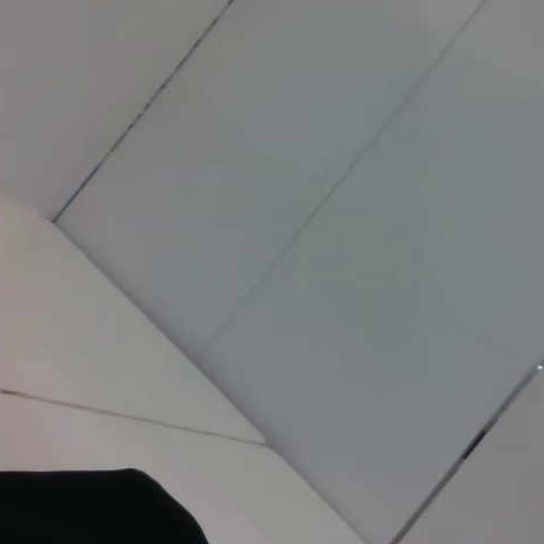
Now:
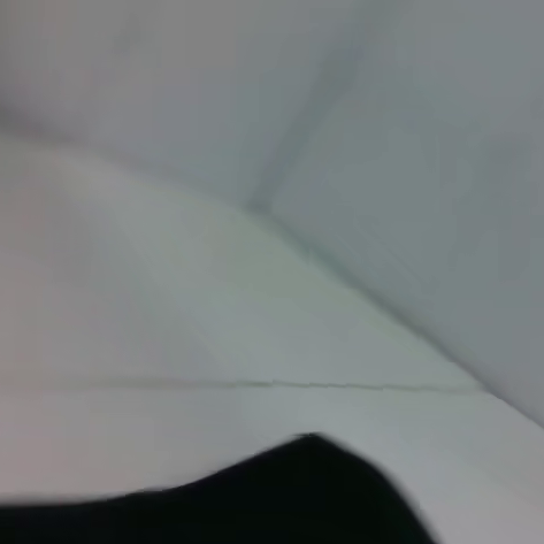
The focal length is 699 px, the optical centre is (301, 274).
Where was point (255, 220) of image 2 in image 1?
[57, 232]
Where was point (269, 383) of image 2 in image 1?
[16, 394]
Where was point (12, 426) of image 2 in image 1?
out of view
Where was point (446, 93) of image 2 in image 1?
[277, 144]
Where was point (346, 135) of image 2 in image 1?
[172, 164]
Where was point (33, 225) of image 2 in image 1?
out of view
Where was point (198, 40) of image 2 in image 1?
[26, 26]
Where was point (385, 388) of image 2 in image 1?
[157, 423]
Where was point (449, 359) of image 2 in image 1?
[234, 407]
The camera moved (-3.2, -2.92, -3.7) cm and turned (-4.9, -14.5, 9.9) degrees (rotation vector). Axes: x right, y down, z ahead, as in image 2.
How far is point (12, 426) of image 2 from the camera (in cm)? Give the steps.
Match in image 1: out of view, so can't triangulate
Depth ≈ 38.6 cm
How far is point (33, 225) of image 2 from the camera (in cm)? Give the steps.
Match in image 1: out of view, so can't triangulate
Depth ≈ 66.1 cm
